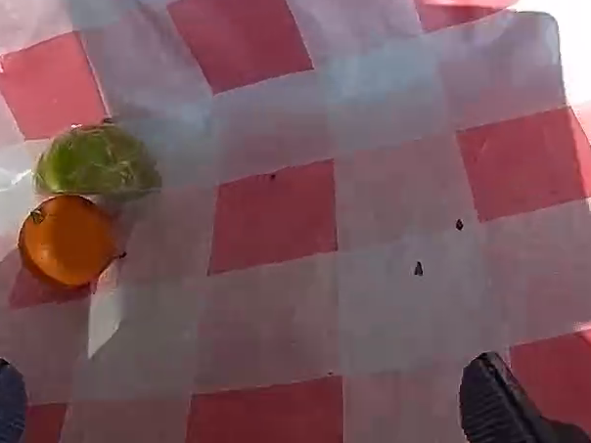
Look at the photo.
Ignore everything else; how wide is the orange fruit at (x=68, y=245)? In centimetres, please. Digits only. 4.2
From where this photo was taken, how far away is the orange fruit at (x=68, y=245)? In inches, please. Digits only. 10.2
